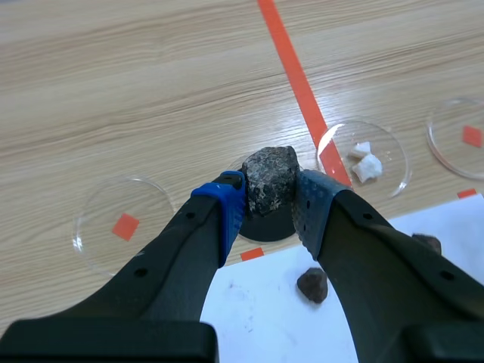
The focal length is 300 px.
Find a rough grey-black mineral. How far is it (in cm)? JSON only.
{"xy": [313, 281], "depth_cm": 23.0}
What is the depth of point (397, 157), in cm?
28.9
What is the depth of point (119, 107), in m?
0.307
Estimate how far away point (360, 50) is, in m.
0.338
